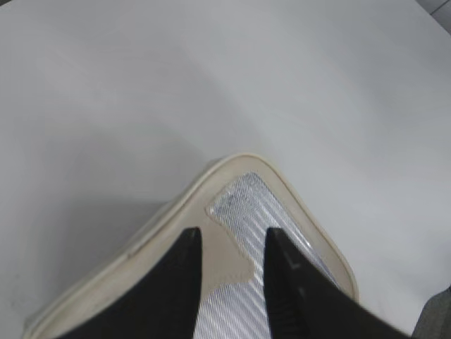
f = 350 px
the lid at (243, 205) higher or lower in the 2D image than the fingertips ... Higher.
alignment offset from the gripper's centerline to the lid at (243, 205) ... Right 0.8 centimeters and down 3.4 centimeters.
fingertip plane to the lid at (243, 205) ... 10.2 centimeters.
